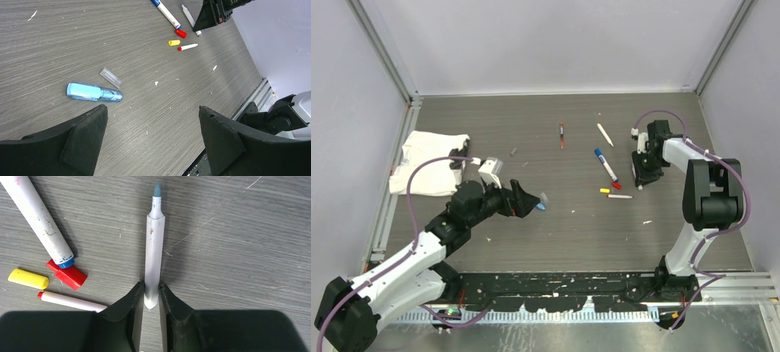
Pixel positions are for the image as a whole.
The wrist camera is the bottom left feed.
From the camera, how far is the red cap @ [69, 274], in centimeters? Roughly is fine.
It's roughly 14 cm from the lens.
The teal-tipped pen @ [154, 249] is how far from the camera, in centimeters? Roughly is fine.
Estimated at 12 cm.
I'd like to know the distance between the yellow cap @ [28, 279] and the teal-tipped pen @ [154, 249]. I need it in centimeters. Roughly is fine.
12 cm
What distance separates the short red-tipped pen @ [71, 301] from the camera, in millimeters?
Looks like 164 mm.
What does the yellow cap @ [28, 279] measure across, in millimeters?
About 13 mm.
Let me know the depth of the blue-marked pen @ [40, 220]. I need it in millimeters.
The camera is 108 mm from the blue-marked pen @ [40, 220].
